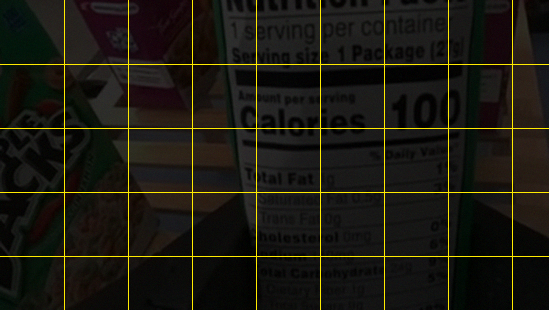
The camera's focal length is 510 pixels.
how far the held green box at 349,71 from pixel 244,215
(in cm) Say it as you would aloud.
Three centimetres
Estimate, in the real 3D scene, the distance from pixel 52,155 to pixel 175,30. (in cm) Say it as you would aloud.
Eleven centimetres
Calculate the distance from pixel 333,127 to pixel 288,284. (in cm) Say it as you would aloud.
Three centimetres
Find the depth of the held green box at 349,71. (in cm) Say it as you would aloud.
Seven centimetres
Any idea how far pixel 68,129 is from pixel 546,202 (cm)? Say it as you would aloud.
Eighteen centimetres
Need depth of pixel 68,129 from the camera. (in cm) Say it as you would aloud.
Eighteen centimetres
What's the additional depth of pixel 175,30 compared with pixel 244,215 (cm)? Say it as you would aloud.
Seventeen centimetres
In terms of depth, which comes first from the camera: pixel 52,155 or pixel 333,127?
Pixel 333,127
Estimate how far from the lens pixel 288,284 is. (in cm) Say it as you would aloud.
Eight centimetres
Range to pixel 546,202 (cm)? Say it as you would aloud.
Twenty centimetres
